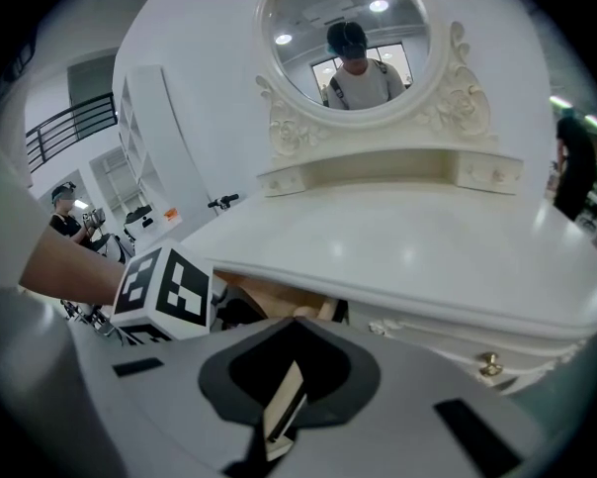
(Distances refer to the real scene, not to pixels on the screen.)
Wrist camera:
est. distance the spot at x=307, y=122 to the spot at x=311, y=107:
46 millimeters
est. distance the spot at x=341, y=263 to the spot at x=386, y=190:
238 millimeters
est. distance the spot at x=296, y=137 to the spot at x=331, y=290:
483 millimeters
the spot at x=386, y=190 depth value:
290 millimeters
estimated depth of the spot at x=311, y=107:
354 millimeters
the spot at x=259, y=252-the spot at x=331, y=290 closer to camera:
the spot at x=331, y=290
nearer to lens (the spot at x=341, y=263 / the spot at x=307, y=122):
the spot at x=341, y=263
